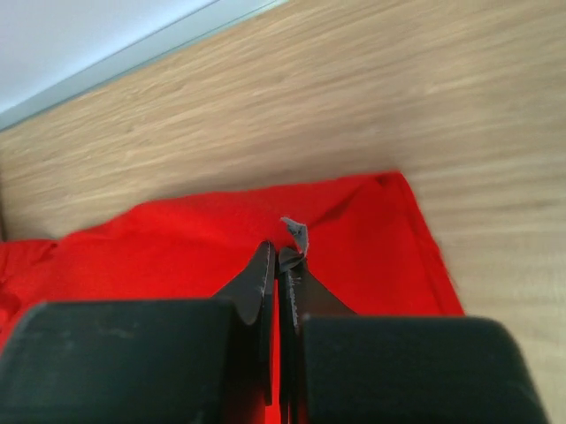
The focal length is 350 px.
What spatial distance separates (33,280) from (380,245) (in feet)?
1.279

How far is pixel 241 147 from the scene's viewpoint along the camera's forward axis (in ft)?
0.870

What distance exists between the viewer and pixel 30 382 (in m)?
0.030

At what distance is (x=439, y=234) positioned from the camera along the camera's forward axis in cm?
20.0

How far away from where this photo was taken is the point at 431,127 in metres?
0.201

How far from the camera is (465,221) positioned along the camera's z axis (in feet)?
0.636

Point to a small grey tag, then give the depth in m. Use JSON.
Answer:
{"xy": [296, 233], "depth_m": 0.134}

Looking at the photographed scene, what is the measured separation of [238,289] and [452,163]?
15.6 cm

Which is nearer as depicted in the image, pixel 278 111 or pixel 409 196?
pixel 409 196

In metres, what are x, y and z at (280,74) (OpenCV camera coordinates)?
(-0.003, -0.098, 0.247)

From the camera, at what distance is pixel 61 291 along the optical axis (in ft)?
1.200

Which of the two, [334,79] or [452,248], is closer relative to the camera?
[452,248]

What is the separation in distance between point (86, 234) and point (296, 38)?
0.282 metres

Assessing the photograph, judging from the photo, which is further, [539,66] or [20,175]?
[20,175]

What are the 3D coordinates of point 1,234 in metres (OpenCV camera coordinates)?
(-0.371, 0.030, 0.449)

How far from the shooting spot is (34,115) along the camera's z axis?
0.413 metres

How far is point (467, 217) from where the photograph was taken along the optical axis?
19.3cm

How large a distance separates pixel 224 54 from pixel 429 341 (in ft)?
0.920
